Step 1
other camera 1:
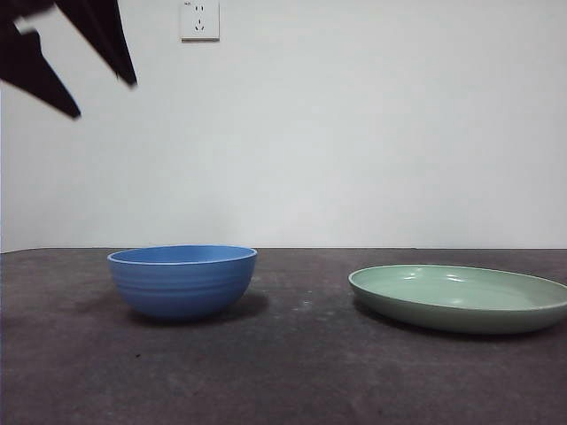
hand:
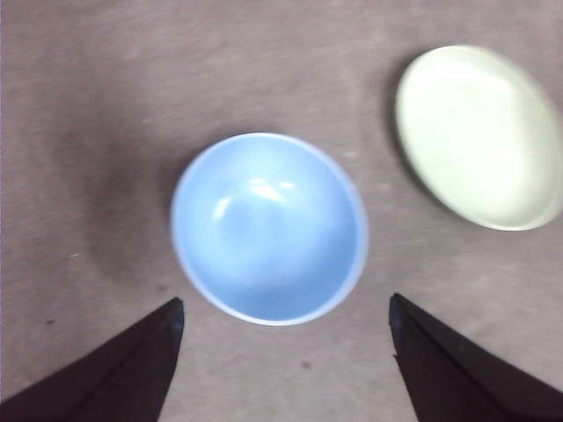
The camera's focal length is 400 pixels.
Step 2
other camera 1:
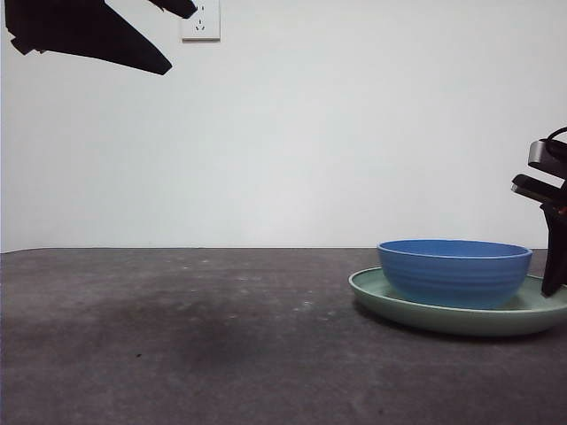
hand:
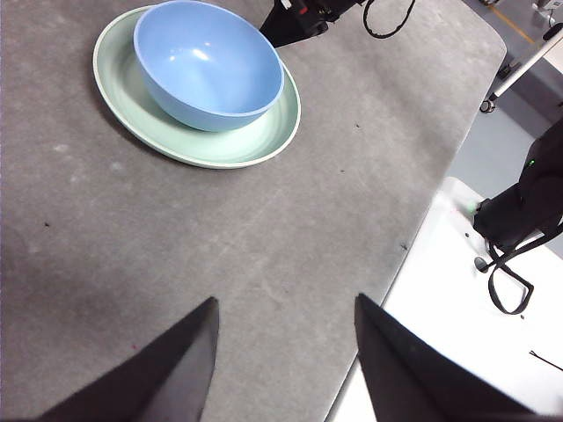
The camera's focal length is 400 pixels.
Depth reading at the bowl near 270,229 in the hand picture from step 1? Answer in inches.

It's about 12.5 inches away.

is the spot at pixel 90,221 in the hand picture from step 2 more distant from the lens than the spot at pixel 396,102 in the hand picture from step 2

Nope

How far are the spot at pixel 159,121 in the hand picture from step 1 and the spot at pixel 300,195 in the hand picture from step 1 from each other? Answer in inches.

About 5.1 inches.

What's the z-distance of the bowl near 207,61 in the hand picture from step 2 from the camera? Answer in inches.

Estimated at 16.7 inches.

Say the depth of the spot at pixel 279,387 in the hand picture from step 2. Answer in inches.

That's 12.1 inches.

